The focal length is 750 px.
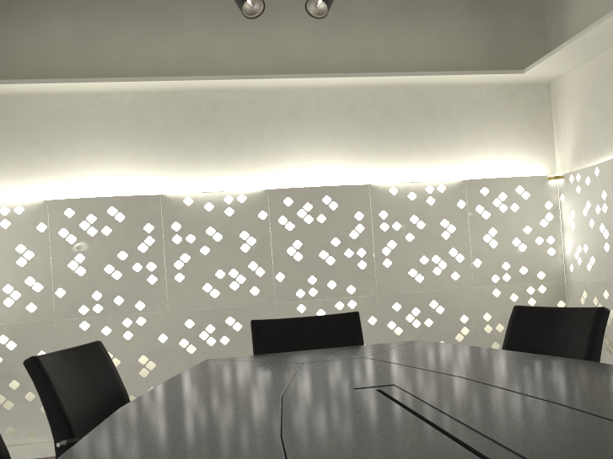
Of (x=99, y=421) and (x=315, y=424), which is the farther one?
(x=99, y=421)

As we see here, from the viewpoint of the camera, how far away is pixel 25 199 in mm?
4269

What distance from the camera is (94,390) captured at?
2.14 m

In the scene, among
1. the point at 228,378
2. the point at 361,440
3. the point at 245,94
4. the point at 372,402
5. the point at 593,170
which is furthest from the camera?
the point at 245,94

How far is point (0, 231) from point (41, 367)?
2449mm

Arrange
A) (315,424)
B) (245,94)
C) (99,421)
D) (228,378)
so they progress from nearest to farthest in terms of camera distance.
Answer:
1. (315,424)
2. (228,378)
3. (99,421)
4. (245,94)

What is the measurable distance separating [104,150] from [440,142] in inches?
78.4

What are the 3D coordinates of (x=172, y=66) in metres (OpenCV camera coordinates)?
(-0.77, -0.94, 4.43)

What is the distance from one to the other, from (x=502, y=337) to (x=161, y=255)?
2056 mm

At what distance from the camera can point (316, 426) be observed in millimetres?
1248

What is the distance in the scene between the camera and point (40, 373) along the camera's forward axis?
1892 millimetres

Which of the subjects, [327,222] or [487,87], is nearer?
[327,222]

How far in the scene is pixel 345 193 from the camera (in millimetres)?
4348

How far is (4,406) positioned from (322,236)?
1985 mm

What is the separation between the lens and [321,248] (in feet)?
14.2

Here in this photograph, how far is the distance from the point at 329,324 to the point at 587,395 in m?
1.55

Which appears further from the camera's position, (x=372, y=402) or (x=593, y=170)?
(x=593, y=170)

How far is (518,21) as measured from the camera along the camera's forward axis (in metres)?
4.73

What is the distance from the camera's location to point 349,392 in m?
1.56

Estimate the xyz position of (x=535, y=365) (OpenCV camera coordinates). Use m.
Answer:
(0.55, 0.32, 1.75)

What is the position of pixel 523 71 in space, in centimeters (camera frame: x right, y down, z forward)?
(130, -95, 446)

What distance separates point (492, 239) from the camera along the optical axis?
176 inches

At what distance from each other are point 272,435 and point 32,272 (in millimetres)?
3234
